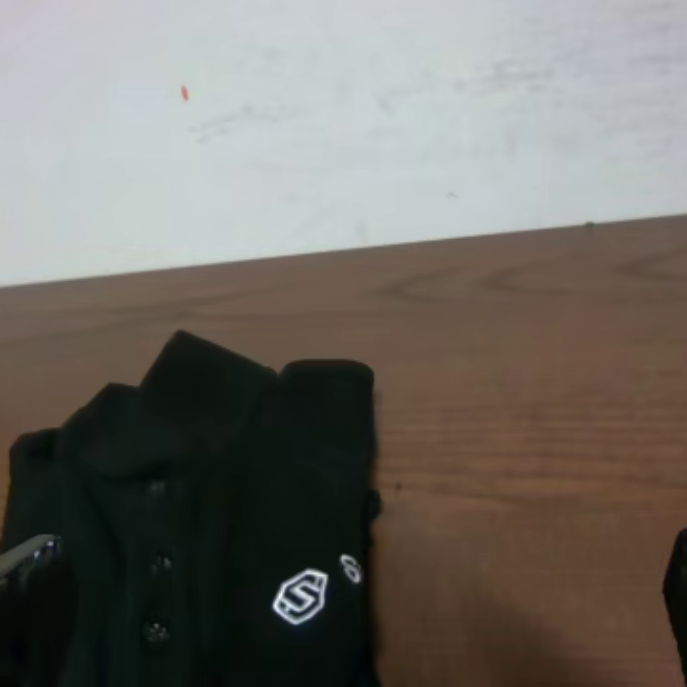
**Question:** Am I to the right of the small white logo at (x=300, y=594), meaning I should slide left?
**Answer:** yes

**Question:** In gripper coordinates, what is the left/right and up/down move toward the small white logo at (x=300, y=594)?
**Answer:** left: 0.9 in and down: 4.8 in

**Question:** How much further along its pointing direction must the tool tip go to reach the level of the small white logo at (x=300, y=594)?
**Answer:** 4.1 in

